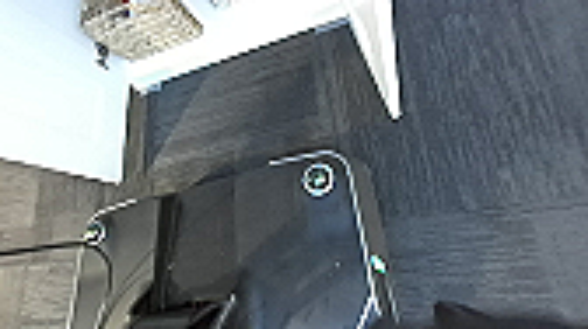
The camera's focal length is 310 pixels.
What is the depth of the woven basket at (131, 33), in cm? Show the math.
True span: about 35.6 cm
Endpoints: (85, 33), (201, 33)
Apparent span = 201 - 85 = 116 px
Depth = focal length * true span / apparent span = 310 * 35.6 / 116 = 95.1 cm
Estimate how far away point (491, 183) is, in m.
0.678
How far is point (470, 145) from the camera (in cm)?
71.2
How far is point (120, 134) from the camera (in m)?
1.018
